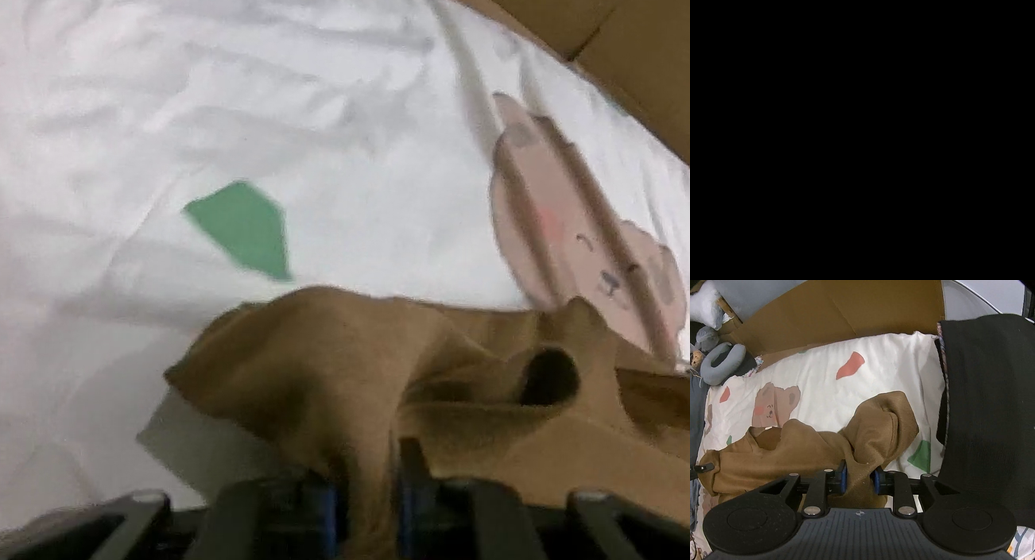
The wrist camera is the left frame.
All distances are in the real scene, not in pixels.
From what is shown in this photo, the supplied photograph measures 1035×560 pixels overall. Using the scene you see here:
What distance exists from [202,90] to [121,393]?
155 millimetres

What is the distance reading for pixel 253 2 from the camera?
1.039ft

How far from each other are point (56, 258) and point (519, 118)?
308 millimetres

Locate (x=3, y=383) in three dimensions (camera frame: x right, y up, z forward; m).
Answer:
(-0.116, -0.034, 0.173)

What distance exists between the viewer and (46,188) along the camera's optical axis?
0.706 feet

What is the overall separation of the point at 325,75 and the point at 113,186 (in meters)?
0.142

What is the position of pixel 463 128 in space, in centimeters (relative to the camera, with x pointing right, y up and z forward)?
(7.2, 9.3, 34.5)

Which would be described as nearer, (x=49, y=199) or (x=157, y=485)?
(x=157, y=485)

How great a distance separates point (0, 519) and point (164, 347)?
0.087 metres

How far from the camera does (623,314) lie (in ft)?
1.090

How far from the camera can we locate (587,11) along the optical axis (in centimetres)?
48.5

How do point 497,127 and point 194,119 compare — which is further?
point 497,127

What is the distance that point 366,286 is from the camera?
10.33 inches

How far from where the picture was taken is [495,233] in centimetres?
31.5

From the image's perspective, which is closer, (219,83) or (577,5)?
(219,83)

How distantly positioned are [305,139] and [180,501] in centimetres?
18.2

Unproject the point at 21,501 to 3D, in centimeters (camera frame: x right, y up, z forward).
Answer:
(-10.5, -6.9, 15.9)

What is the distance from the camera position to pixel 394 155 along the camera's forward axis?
0.310m

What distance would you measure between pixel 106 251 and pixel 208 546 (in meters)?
0.166

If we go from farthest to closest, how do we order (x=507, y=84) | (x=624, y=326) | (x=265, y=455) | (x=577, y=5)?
(x=577, y=5) > (x=507, y=84) > (x=624, y=326) > (x=265, y=455)

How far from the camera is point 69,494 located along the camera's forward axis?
0.167m

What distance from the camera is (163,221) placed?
23.4 cm

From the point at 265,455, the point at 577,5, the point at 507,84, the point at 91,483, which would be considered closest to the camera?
the point at 91,483
